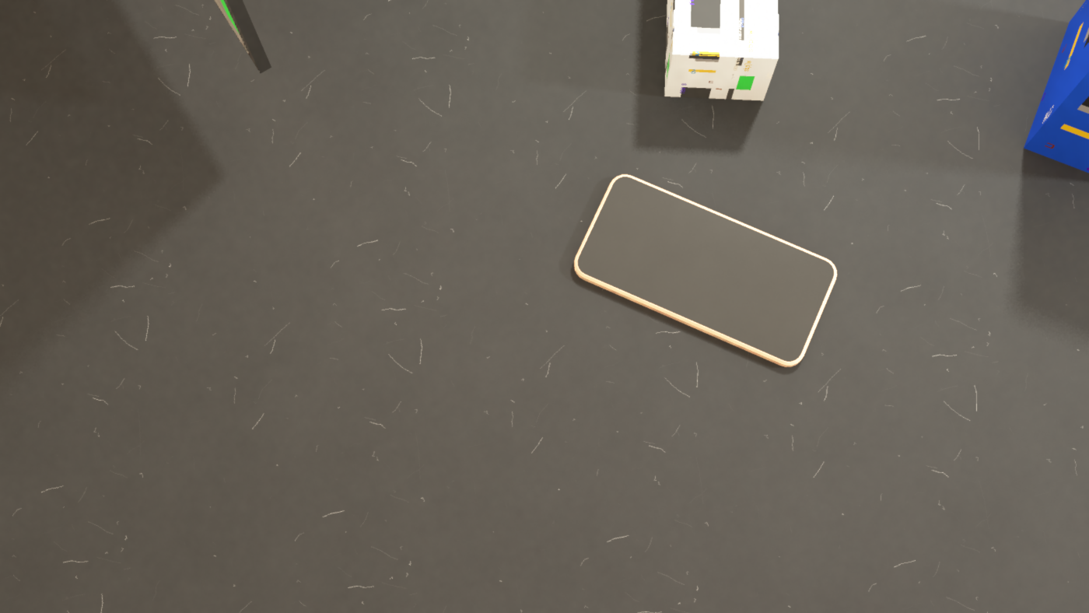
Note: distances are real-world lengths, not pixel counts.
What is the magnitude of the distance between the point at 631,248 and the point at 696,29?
14.5cm

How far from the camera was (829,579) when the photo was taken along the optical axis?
0.899 m

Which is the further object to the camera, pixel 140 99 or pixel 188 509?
pixel 140 99

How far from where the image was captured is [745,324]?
934mm

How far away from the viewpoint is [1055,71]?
97.3cm

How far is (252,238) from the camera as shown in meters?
0.959

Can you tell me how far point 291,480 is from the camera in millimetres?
917

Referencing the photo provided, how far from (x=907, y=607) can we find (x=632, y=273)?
0.269 meters

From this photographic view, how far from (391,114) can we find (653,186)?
18.3 centimetres

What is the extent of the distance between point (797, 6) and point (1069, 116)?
7.84 inches

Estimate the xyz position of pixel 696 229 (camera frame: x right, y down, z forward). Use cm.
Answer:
(9.9, -5.0, 95.1)

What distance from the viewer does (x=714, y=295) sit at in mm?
939

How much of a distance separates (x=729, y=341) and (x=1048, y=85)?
0.921ft

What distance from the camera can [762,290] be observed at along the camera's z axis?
0.940m

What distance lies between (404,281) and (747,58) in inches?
10.32

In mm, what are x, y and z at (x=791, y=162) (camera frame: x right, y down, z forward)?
(165, -96, 972)

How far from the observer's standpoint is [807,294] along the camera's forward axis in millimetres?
939

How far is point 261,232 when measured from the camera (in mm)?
960

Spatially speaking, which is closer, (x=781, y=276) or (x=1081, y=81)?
(x=1081, y=81)

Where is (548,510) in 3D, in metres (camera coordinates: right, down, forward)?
(0.003, 0.128, 0.911)

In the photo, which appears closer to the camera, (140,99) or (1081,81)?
(1081,81)
